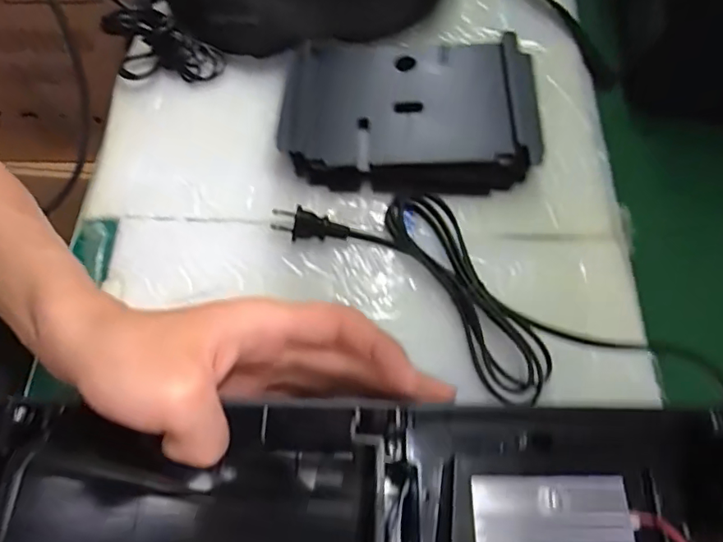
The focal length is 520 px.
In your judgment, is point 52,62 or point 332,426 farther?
point 52,62

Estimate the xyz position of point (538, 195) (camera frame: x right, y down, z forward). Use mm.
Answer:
(142, -60, 419)

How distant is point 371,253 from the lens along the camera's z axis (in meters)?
0.404

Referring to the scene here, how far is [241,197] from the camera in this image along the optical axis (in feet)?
1.395

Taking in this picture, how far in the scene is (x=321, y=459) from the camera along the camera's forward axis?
1.069 feet

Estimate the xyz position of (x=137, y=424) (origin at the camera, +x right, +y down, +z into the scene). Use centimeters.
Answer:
(-8.6, 5.9, 20.1)

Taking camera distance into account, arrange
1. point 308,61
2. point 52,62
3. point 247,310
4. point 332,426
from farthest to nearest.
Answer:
point 52,62 > point 308,61 > point 332,426 > point 247,310

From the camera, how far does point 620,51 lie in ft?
1.591

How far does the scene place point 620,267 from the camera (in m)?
0.408

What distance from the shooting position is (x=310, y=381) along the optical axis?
24.2 centimetres

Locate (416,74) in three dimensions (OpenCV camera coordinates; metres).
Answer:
(0.046, -0.167, 0.446)

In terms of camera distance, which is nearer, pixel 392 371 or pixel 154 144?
pixel 392 371

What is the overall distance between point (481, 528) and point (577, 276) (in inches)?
8.72

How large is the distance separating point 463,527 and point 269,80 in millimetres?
397

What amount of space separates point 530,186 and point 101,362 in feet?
1.097

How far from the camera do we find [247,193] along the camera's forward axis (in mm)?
425

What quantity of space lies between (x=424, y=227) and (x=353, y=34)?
0.206 meters

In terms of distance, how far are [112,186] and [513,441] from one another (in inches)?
14.19

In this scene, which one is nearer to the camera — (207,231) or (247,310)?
(247,310)

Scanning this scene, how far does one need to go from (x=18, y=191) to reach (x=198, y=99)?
0.203m

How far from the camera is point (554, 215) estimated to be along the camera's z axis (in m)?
0.411

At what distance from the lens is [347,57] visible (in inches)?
18.19

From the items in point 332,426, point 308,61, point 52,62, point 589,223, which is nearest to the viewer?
point 332,426
